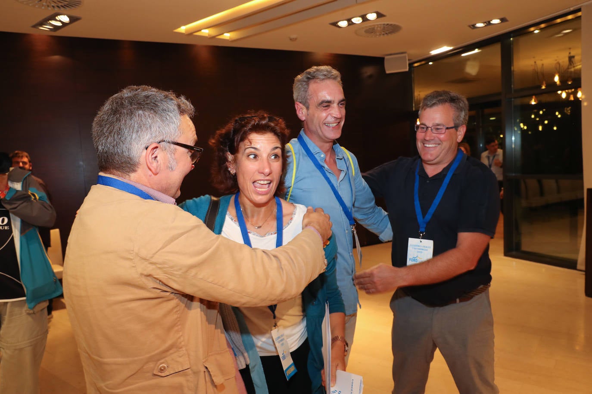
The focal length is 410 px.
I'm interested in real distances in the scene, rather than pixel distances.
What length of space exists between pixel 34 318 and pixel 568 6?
737 centimetres

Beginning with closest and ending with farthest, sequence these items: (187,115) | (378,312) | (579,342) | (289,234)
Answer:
(187,115), (289,234), (579,342), (378,312)

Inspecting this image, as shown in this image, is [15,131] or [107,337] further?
[15,131]

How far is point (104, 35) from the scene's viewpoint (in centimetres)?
593

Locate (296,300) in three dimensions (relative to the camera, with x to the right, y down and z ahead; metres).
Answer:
(0.00, 0.46, 1.79)

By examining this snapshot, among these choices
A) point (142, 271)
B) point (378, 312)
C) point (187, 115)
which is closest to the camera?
point (142, 271)

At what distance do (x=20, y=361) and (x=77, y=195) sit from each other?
12.3 feet

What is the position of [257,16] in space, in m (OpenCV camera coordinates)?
(-0.54, -2.53, 5.70)

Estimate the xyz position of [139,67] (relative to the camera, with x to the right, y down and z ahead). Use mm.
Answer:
(-2462, -2041, 6414)

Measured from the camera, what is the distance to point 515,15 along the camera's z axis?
6.08 m

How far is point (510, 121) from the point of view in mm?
7062

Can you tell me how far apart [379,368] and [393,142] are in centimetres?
632

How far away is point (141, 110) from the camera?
120cm

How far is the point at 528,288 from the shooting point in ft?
17.9

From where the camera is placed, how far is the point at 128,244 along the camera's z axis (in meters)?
1.03

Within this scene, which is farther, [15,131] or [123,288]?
[15,131]

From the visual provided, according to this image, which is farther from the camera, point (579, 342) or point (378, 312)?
point (378, 312)

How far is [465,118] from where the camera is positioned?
235 cm

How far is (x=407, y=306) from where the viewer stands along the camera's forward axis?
2.33 metres

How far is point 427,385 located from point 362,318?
1473mm

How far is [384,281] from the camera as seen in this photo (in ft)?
6.73

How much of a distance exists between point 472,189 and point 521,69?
19.2 feet

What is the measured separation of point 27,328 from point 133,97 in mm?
2399
